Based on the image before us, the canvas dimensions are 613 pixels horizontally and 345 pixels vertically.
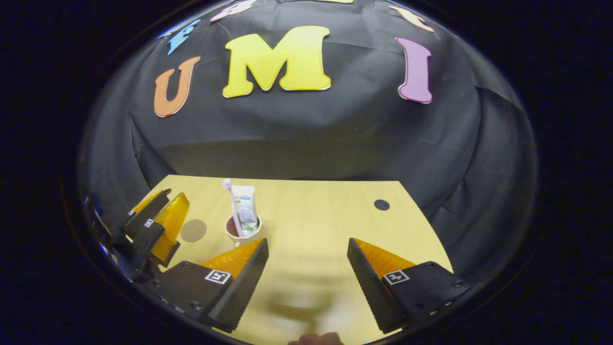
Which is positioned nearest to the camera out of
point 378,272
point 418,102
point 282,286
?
point 378,272

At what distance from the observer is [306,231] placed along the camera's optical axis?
0.354m

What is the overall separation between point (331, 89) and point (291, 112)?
0.466 feet

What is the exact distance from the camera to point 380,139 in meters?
0.446

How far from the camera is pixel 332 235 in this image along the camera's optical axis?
0.342 m

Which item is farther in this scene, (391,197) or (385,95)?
(391,197)

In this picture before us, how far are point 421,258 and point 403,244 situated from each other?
0.229 ft

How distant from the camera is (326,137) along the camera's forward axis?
458mm

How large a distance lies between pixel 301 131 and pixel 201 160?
0.440 metres

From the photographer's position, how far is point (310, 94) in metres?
0.378

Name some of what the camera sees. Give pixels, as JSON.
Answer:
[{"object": "cup", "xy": [242, 233]}]

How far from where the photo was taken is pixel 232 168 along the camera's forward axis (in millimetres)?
566

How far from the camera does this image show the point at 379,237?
1.085 feet

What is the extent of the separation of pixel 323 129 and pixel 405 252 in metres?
0.440

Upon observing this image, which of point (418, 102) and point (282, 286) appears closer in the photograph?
point (282, 286)

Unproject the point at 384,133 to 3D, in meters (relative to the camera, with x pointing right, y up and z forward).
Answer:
(0.261, 0.195, 0.429)

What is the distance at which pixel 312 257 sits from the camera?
0.939 feet

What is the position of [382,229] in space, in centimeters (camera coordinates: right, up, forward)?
(20.2, -12.2, 35.3)
